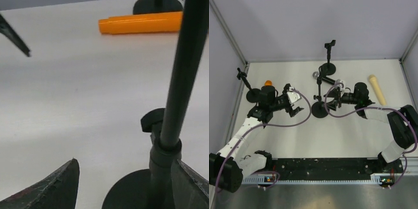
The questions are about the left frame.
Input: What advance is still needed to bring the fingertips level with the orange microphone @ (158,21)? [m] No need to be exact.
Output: 0.39 metres
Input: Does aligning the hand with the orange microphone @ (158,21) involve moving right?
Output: yep
